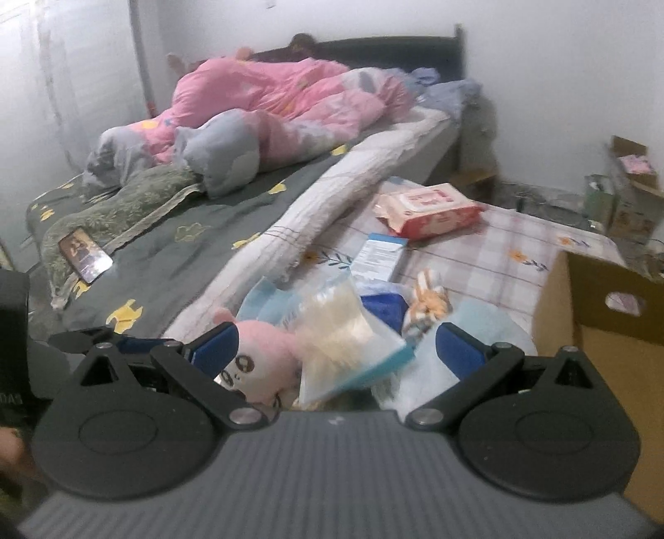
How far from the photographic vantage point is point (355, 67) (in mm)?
1775

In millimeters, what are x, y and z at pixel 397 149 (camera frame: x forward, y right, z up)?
(843, 171, 304)

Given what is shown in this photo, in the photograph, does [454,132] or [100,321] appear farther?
[454,132]

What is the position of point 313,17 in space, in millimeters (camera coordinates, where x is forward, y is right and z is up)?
(1762, -178, 1735)

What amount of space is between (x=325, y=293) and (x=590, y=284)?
0.349 meters

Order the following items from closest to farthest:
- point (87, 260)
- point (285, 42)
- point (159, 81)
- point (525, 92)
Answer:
point (87, 260), point (525, 92), point (285, 42), point (159, 81)

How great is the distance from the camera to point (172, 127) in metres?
0.932

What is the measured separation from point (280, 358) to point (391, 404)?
0.397 ft

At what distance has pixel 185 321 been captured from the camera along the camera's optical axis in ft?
1.183

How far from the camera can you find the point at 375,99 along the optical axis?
99.3 cm

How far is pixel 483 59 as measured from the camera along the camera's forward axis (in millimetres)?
1405

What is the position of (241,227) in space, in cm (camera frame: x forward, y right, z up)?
(55.8, -17.9, 5.2)

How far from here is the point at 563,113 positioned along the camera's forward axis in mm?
1305

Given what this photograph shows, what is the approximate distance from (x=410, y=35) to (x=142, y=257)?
1913 mm

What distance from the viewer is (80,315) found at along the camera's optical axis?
0.387m

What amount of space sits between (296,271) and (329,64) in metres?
1.198

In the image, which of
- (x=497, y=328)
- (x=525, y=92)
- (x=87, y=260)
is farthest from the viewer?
(x=525, y=92)

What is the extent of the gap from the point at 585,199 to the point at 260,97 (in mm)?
1726

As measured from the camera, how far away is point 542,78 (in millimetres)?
1270

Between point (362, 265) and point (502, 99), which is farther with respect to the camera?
point (502, 99)

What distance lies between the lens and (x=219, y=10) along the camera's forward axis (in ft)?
6.731

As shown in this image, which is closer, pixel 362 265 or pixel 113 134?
pixel 362 265

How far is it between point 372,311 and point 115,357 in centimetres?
32.5
